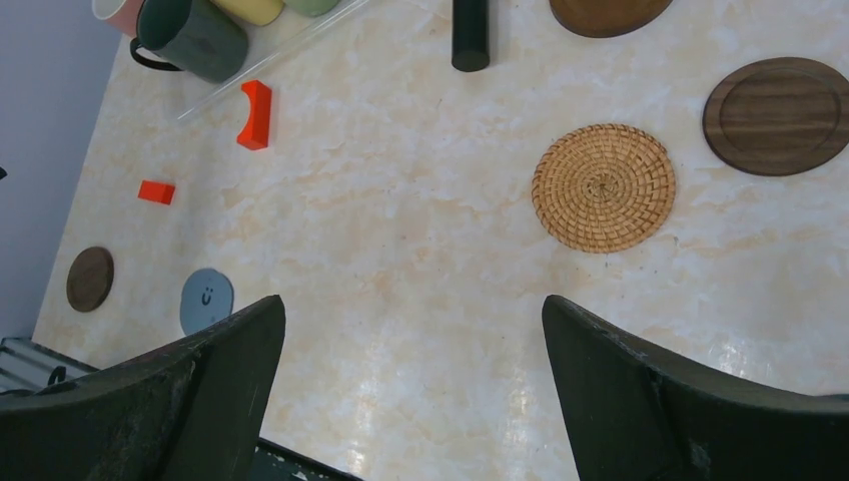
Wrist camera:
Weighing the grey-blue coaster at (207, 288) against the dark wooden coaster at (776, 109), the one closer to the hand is the dark wooden coaster.
